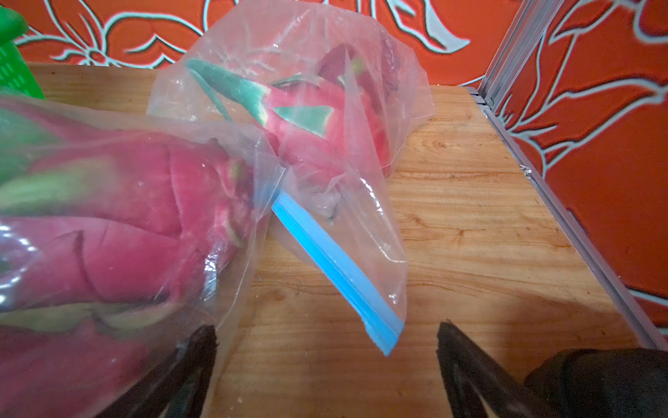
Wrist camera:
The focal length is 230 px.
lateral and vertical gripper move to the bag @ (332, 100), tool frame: 0.3cm to the right / 7.4cm up
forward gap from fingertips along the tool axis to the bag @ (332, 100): 12.7cm
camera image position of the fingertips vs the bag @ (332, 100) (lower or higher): lower
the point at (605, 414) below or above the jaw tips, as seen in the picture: below
